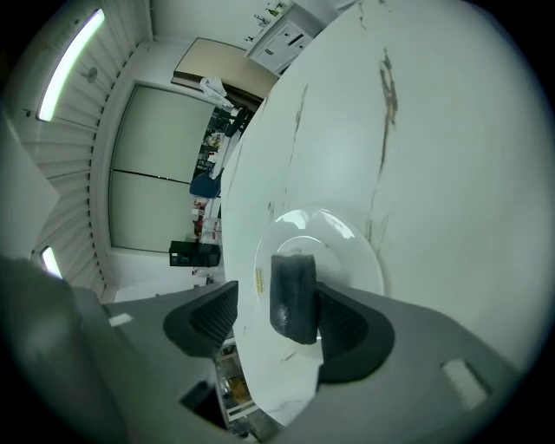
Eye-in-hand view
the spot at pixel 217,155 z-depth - 276.2 centimeters.
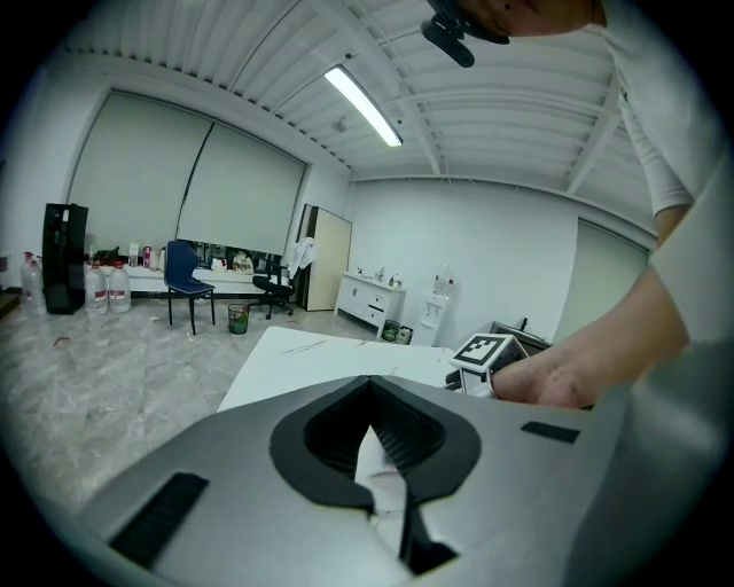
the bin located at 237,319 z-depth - 159.5 centimeters.
